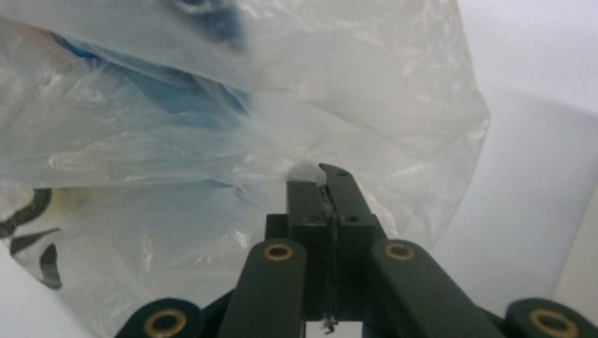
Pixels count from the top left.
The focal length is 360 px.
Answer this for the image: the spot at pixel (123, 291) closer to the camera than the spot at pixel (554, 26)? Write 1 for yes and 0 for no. 1
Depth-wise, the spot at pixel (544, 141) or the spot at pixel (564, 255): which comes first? spot at pixel (564, 255)
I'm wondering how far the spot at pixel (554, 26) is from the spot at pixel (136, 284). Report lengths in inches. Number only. 11.5
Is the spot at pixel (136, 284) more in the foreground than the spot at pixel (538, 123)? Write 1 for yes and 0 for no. 1
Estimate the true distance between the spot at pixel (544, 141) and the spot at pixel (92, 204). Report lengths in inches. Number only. 9.2
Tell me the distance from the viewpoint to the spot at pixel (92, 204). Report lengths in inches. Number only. 6.9
